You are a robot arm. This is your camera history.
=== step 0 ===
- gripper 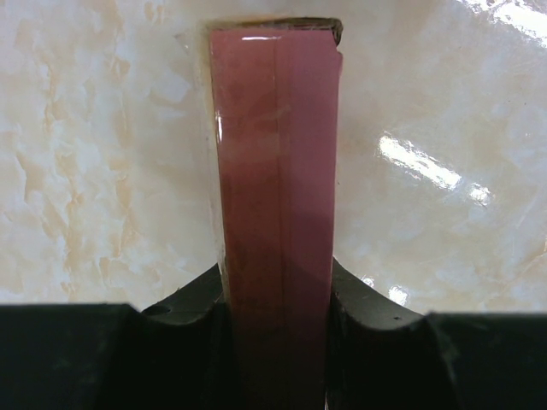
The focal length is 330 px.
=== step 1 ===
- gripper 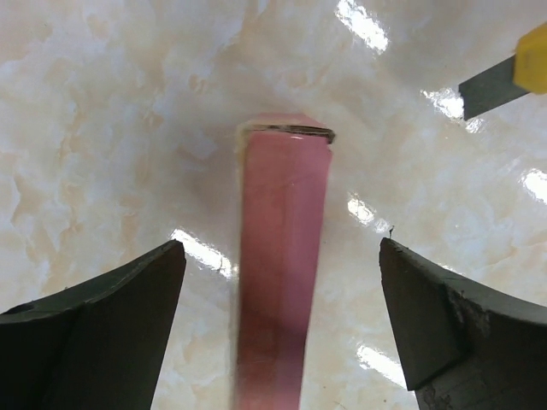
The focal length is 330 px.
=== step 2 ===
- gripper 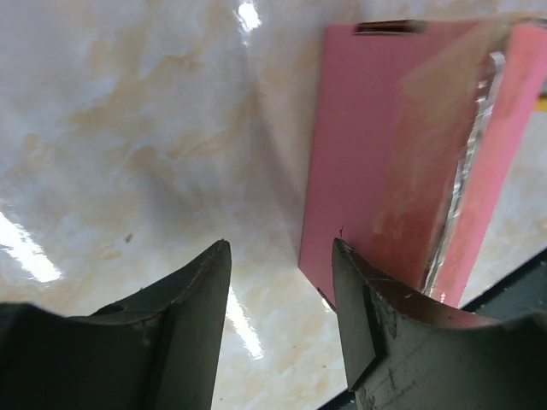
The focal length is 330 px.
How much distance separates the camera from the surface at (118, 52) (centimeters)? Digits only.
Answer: 11.5
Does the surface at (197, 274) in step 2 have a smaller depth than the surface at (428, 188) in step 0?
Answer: Yes
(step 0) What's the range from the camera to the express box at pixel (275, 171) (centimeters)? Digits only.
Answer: 6.7
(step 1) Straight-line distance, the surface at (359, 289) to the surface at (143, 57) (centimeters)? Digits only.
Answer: 17.3
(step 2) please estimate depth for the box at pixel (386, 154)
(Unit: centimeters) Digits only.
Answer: 11.8
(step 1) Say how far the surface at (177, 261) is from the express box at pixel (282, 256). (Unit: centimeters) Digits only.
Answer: 5.8
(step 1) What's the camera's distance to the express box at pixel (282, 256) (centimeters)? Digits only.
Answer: 10.1
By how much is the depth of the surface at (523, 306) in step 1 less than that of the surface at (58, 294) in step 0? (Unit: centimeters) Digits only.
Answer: 13.1
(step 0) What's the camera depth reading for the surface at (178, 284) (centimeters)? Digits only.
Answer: 18.8
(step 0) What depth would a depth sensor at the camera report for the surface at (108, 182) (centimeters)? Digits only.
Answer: 17.4
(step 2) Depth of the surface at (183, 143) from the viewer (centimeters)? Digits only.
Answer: 13.8
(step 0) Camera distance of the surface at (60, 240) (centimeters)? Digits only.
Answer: 19.3
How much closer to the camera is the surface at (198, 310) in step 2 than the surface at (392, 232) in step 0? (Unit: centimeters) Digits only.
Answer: 6.3
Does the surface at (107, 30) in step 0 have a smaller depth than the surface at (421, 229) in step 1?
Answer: Yes
